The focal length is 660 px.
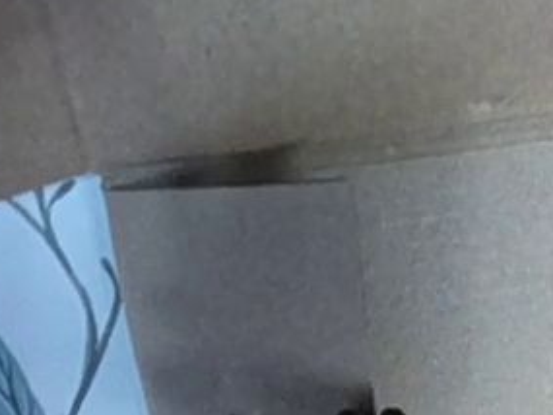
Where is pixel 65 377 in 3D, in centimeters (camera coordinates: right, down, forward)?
(-3.8, 3.1, 11.4)

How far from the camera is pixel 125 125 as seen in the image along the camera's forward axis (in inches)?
3.74

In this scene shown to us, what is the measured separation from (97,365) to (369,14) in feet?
0.248

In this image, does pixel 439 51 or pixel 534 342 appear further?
pixel 534 342

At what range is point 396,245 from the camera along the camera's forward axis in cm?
10.9

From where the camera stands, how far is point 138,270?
0.106 metres

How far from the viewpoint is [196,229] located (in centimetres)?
10.1

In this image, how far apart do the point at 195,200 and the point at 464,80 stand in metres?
0.045

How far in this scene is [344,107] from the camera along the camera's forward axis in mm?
99

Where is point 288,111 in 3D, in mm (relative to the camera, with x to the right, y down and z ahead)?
(2, -14, 98)

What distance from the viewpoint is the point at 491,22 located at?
89mm

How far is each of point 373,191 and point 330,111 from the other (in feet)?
0.053

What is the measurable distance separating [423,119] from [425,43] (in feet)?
0.054

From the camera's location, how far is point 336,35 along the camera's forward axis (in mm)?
87

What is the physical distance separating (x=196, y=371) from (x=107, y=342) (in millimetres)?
18

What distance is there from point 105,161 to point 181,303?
2.5 cm

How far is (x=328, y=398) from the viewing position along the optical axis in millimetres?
101

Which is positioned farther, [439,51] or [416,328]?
[416,328]

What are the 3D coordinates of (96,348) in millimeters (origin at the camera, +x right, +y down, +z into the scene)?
(-32, 25, 113)

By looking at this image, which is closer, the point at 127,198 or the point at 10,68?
the point at 10,68

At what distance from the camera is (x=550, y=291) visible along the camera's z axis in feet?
0.369
